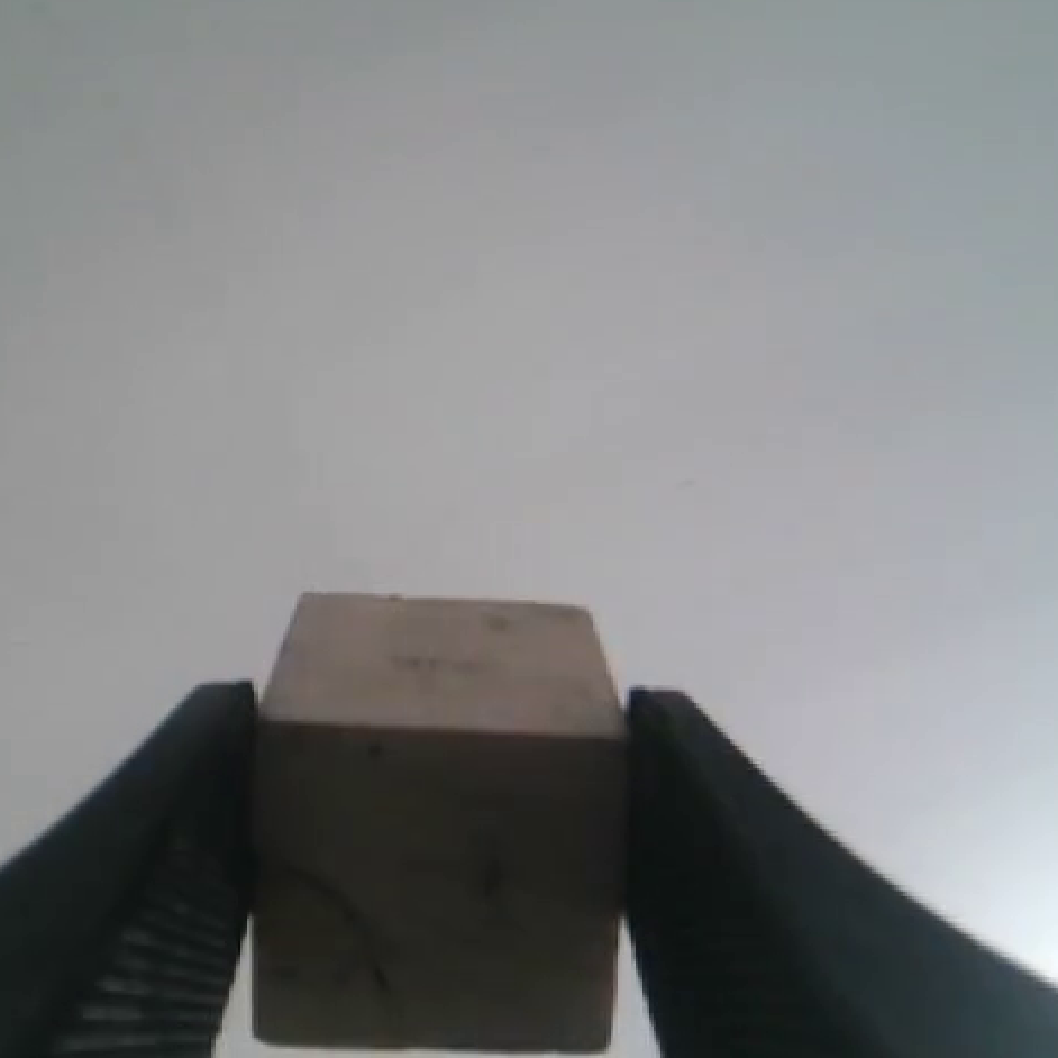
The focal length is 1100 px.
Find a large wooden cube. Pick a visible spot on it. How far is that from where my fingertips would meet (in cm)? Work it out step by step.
Where the fingertips would meet: at (453, 767), depth ~ 12.0 cm
Large wooden cube: at (439, 791), depth ~ 9.8 cm
Forward = object depth - fingertip depth = 9.8 - 12.0 = -2.2 cm
Right of the fingertips ~ -0.2 cm
Down from the fingertips ~ -0.4 cm
Distance = sqrt(forward**2 + right**2 + down**2) = sqrt((-2.2)**2 + (-0.2)**2 + (-0.4)**2) = 2.2 cm
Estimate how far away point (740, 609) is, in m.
0.500
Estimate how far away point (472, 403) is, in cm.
47.3
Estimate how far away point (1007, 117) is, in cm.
40.0
